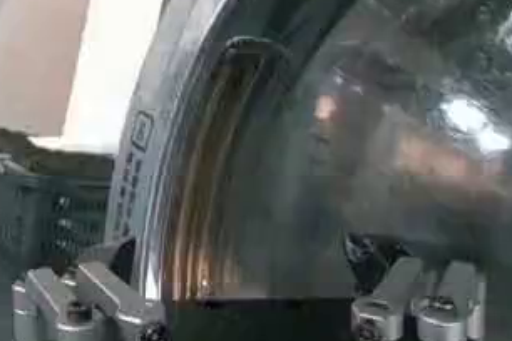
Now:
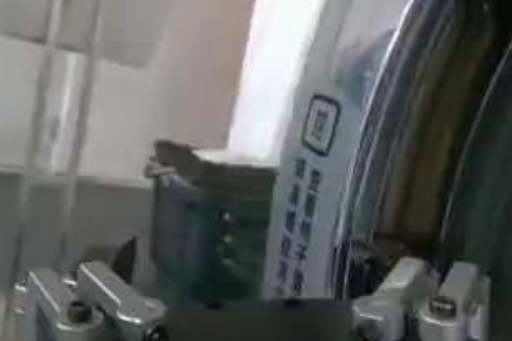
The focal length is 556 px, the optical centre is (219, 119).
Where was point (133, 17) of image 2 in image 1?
out of view
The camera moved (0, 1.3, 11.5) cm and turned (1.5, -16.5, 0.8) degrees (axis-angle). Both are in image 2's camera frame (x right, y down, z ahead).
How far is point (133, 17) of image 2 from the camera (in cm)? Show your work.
Match in image 1: out of view, so can't triangulate
Depth by eye ≈ 152.5 cm
